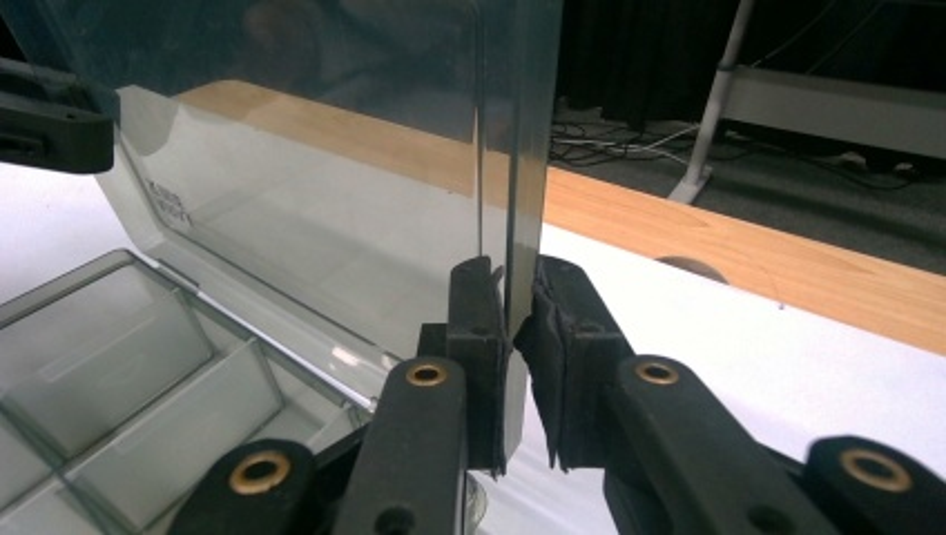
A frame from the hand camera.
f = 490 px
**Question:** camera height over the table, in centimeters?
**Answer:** About 17.4 cm.

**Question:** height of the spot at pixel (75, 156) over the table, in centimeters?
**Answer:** About 9.2 cm.

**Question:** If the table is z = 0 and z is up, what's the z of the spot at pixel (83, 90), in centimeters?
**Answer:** About 10.5 cm.

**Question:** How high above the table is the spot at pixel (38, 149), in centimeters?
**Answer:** About 9.7 cm.

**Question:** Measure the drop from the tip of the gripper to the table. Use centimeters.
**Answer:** About 9.5 cm.

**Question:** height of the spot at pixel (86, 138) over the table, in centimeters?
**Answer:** About 9.7 cm.

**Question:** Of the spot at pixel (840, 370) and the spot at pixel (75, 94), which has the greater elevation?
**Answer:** The spot at pixel (75, 94).

